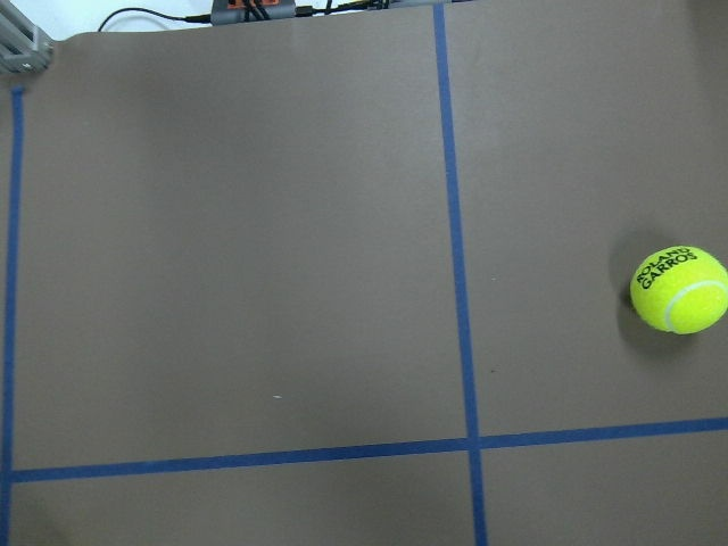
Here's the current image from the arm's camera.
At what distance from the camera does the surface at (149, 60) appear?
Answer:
0.497 meters.
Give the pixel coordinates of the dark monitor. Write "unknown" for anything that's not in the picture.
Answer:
unknown
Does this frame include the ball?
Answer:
Yes.
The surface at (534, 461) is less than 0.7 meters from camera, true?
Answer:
Yes.
